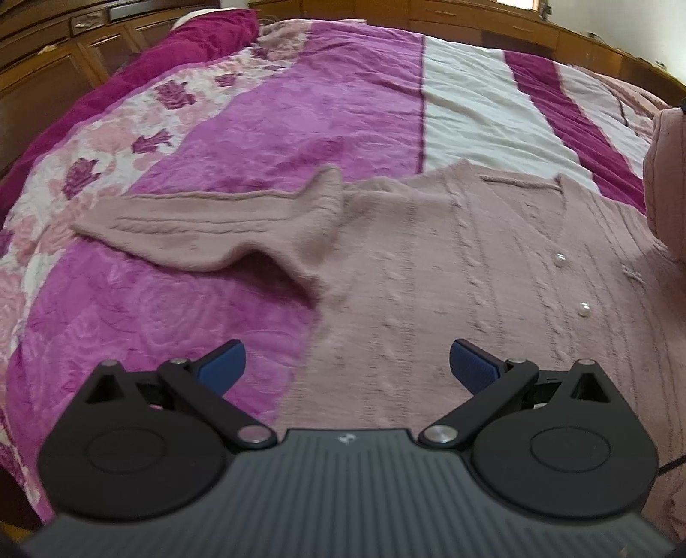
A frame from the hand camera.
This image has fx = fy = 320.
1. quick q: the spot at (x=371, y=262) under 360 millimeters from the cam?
Yes.
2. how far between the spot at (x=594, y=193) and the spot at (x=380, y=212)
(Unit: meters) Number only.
0.337
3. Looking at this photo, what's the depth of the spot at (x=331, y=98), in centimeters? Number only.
62.2
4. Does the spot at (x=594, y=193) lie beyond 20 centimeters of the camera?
Yes.
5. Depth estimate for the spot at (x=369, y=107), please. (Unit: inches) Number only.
22.8
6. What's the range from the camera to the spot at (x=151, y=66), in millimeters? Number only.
613
